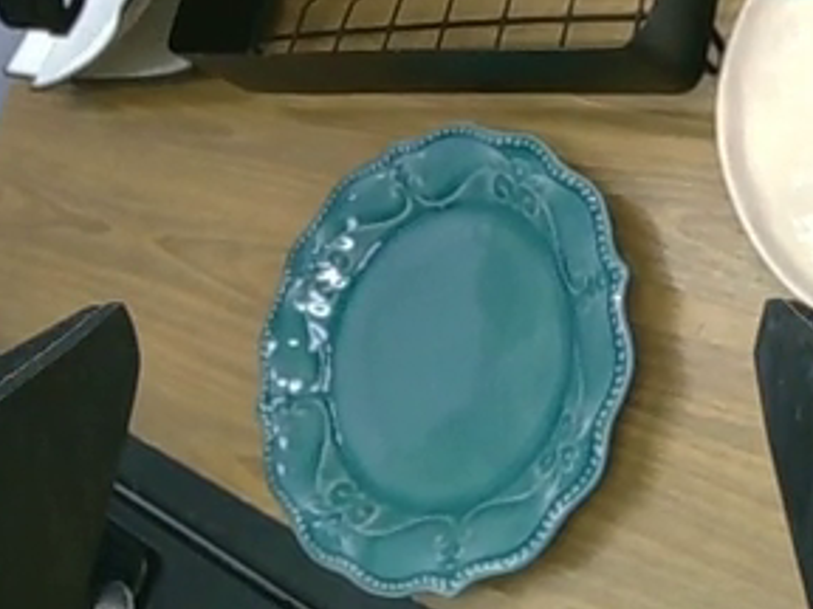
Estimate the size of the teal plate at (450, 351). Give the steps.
True span: about 19.9 cm
Edge pixels: (446, 131), (446, 593)
Span in the image = 593 - 131 = 462 px
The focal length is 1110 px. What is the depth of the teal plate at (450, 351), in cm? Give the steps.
Depth = focal length * true span / span in the image = 1110 * 19.9 / 462 = 47.8 cm
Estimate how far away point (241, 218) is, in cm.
61.2
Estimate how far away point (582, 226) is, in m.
0.46
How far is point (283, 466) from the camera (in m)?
0.51
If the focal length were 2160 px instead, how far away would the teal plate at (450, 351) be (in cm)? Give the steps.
Depth = focal length * true span / span in the image = 2160 * 19.9 / 462 = 93.0 cm
